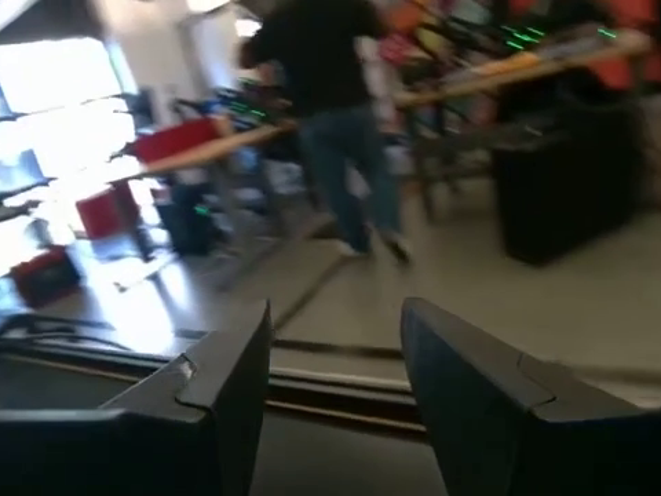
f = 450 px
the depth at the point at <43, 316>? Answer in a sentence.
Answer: Its depth is about 3.49m.
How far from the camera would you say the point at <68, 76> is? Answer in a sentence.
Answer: I'd estimate 4.58m.
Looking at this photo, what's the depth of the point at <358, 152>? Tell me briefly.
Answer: Roughly 2.31m from the viewpoint.
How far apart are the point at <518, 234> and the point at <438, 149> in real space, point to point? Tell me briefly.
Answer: approx 0.83m
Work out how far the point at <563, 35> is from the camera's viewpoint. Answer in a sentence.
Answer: The camera is 2.53m from the point at <563, 35>.
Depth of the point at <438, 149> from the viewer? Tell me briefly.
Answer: 2.76m, roughly.
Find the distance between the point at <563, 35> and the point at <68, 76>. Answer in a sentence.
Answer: I'd say 4.61m.
